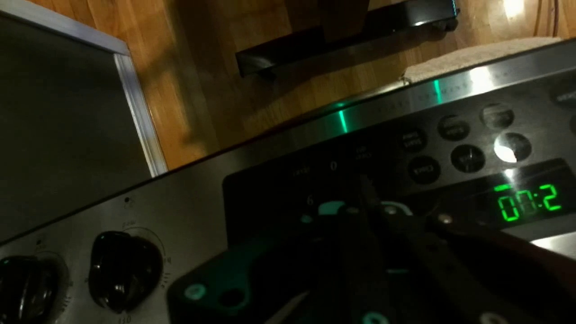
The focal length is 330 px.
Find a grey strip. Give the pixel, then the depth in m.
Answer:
(193, 211), 0.228 m

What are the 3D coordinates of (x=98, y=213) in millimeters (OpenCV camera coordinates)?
(-144, 37, 248)

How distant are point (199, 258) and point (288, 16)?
38.70 inches

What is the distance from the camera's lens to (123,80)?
1.057m

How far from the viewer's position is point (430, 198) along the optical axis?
0.628 feet

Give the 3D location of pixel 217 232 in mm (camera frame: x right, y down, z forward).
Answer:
(-48, 46, 217)

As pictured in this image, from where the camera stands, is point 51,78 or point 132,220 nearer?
point 132,220

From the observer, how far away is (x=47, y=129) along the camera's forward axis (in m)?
0.739

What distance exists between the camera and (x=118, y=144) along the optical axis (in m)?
0.957

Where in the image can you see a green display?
[531,202]

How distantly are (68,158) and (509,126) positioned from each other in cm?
86.8

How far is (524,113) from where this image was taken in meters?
0.197

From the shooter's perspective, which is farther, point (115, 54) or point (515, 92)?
point (115, 54)

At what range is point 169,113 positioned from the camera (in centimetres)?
113.1

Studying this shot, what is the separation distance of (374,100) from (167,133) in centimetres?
103.8

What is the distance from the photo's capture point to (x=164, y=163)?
3.770 ft

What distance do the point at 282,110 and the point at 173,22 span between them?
18.34 inches

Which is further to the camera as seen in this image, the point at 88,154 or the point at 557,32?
the point at 557,32

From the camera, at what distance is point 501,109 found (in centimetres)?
20.1
